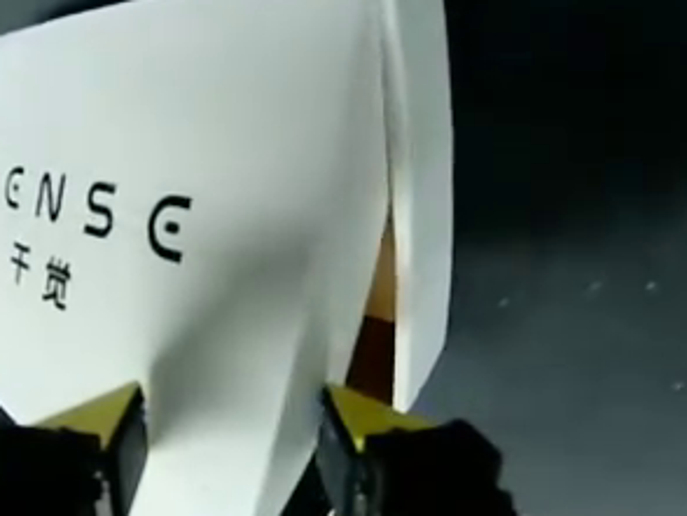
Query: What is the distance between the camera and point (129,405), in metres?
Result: 0.097 metres
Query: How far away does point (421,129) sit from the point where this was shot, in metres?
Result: 0.115 metres
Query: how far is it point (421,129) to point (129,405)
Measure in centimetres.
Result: 9.3 centimetres
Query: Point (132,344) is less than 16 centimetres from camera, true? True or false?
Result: True
